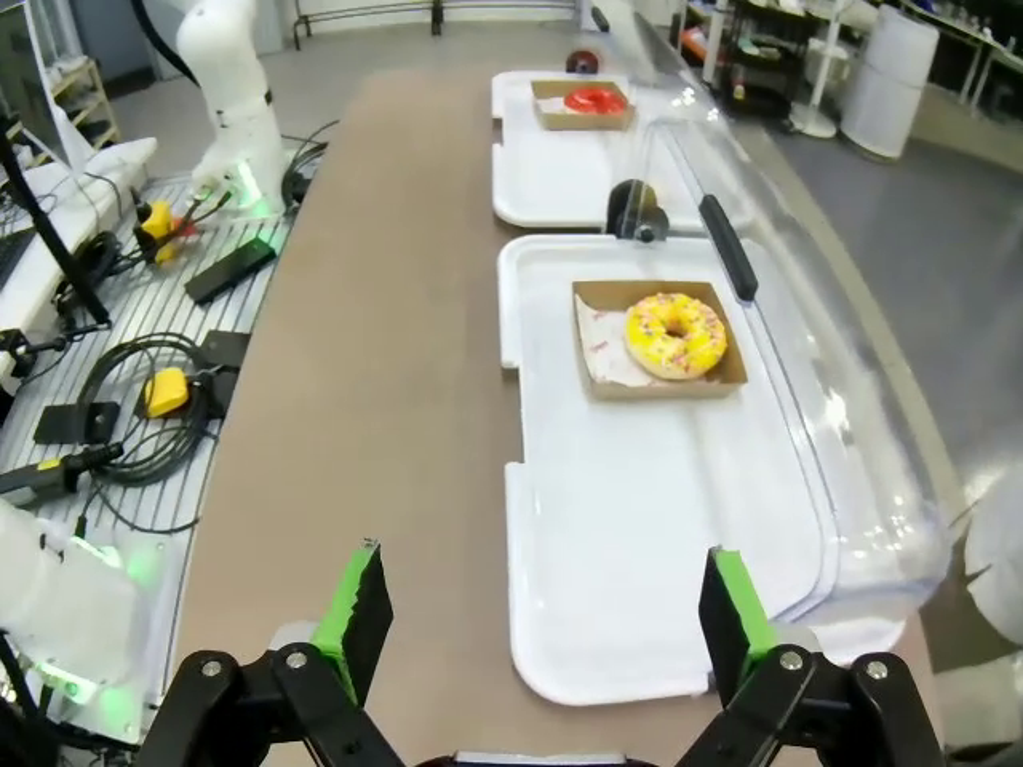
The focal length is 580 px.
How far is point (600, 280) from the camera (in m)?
0.55
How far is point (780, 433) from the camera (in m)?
0.47
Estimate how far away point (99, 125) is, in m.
2.63
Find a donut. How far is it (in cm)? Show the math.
Position in the image: (676, 339)
Endpoints: (625, 337), (724, 337)
Size in the image = 724 − 625 = 99 px
Real size ≈ 9.1 cm
Distance = focal length × real size / size in the image = 580 × 9.1 / 99 = 53.3 cm
